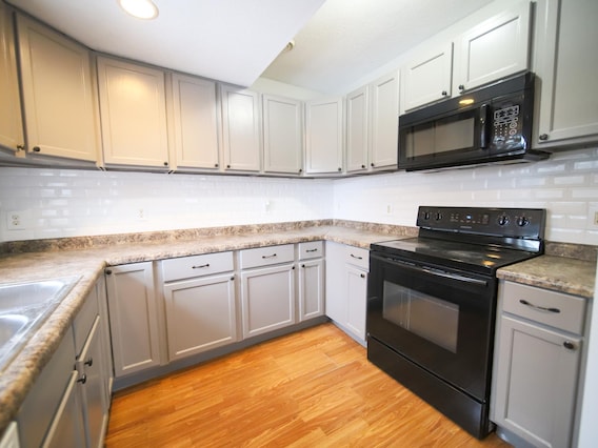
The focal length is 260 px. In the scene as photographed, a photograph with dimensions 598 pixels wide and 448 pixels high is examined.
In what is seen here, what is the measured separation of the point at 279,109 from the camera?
8.38 feet

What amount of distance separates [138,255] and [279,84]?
222cm

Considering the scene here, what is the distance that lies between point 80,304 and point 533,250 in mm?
2299

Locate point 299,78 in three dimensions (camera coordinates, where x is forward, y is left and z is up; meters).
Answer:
(2.77, 0.00, 1.53)

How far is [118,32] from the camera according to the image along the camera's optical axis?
154cm

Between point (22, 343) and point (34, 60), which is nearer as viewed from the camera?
point (22, 343)

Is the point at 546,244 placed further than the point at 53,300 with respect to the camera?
Yes

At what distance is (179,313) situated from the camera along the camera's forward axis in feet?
6.25

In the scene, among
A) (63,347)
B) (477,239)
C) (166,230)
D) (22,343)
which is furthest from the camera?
(166,230)

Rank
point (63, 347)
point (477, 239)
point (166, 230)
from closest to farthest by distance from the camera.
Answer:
point (63, 347)
point (477, 239)
point (166, 230)

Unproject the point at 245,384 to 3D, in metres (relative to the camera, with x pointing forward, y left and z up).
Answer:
(1.84, 0.37, -1.12)

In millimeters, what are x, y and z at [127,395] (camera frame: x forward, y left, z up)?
(1745, 1143, -1149)

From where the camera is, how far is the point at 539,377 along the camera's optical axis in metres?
1.22

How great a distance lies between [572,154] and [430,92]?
0.88 meters

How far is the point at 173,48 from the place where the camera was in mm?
1723

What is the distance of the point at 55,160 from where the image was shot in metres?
1.55

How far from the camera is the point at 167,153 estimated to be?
79.9 inches

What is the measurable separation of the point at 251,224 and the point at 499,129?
2084mm

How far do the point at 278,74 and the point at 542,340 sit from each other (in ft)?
9.26

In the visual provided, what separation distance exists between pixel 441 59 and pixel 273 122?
55.8 inches

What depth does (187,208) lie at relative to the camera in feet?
7.78

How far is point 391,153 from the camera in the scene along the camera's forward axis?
218 cm
